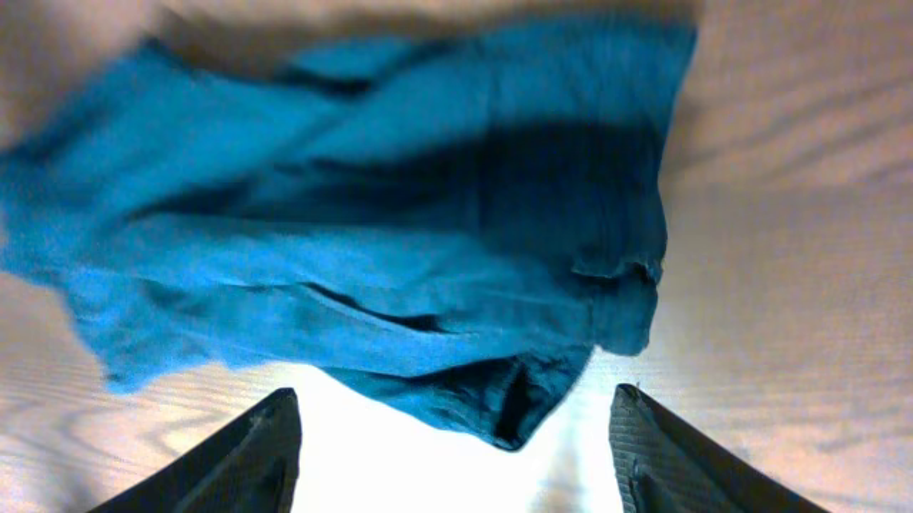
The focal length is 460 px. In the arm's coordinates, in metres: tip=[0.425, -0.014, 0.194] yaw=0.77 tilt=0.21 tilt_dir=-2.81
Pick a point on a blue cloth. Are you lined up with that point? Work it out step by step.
Blue cloth: pixel (375, 215)
Where the gripper would land: (504, 248)
Error right in the picture: about -0.073 m
Error up in the picture: about 0.001 m
Picture right, in the arm's axes = (cos(yaw), sin(yaw)) = (cos(0.77), sin(0.77)) = (0.718, 0.696)
Picture up, in the arm's axes = (-sin(yaw), cos(yaw)) = (-0.696, 0.718)
Move = error right * picture right + error up * picture up = -0.073 * (0.718, 0.696) + 0.001 * (-0.696, 0.718) = (-0.053, -0.050) m
New position = tip + move = (0.425, -0.014) + (-0.053, -0.050) = (0.372, -0.064) m
Length of the move = sqrt((-0.053)^2 + (-0.050)^2) = 0.073 m
Lined up (within 0.02 m)? 0.073 >= 0.02, so no
